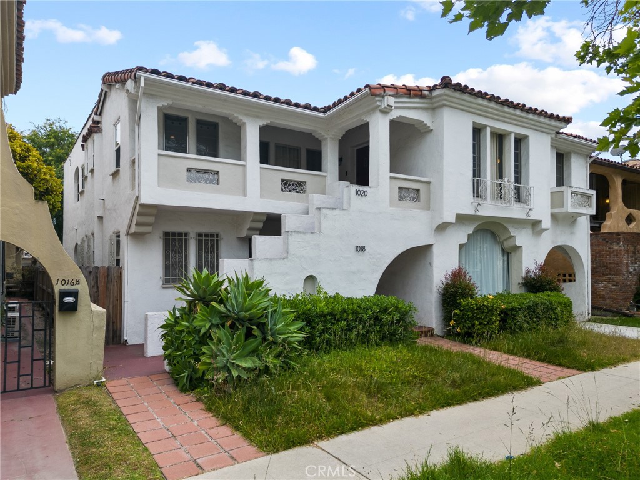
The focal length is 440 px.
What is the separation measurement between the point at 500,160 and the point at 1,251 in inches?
517

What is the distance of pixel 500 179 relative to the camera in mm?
12414

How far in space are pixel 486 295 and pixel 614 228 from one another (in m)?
10.0

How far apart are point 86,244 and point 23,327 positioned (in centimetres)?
487

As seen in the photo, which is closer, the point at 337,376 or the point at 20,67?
the point at 337,376

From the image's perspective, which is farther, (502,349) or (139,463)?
(502,349)

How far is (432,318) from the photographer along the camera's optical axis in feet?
35.9

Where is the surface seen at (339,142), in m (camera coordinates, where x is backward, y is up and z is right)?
(-14.18, 3.16, 0.64)

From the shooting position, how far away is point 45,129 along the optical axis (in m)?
28.3

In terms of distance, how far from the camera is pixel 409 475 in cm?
388

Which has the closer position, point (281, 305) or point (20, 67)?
point (281, 305)

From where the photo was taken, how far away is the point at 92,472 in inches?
160

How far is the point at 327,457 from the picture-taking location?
436cm

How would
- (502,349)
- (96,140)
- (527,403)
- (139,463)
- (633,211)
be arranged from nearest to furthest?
(139,463)
(527,403)
(502,349)
(96,140)
(633,211)

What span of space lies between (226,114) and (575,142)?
1144 centimetres

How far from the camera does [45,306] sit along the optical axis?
6535mm

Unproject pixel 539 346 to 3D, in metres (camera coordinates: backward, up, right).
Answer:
(-8.94, -2.18, 4.50)

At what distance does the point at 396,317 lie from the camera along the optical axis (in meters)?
8.77

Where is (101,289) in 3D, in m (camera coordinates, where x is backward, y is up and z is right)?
(-10.12, -1.14, -5.07)

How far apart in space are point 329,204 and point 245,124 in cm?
277

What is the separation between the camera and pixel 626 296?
54.1 feet

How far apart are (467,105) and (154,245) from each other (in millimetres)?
8403

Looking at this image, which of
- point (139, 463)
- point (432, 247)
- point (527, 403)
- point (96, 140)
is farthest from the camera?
point (96, 140)
